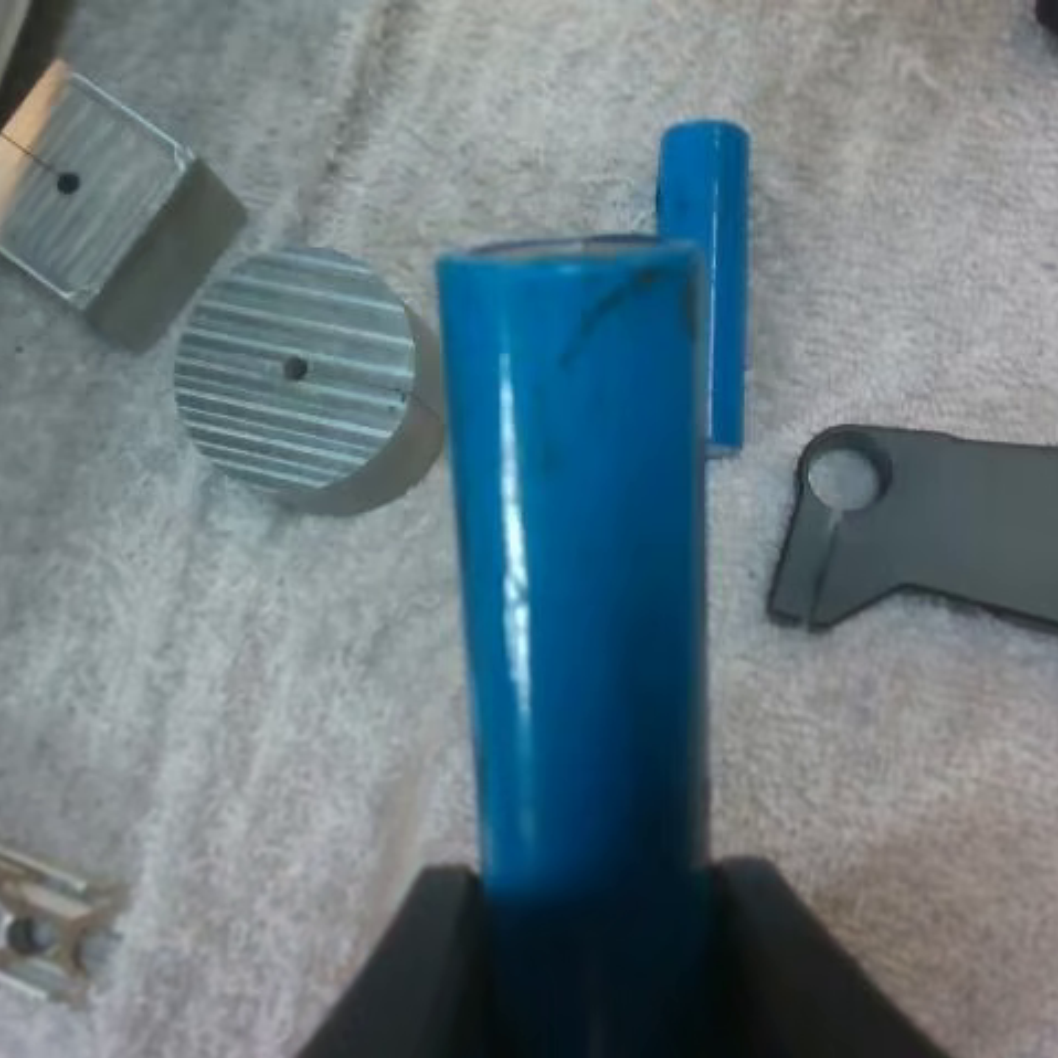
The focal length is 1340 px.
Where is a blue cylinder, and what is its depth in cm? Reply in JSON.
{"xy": [570, 341], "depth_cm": 7.4}
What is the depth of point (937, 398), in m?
0.267
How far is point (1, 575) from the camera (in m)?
0.297
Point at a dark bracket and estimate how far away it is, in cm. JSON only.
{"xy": [1037, 535], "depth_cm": 24.7}
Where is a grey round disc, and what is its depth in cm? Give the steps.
Location: (305, 365)
Edges: (309, 250), (309, 509)
Apparent span = 509 − 250 = 259 px
True span ≈ 5.1 cm
Depth = focal length × true span / apparent span = 1340 × 5.1 / 259 = 26.4 cm
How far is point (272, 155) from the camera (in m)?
0.299
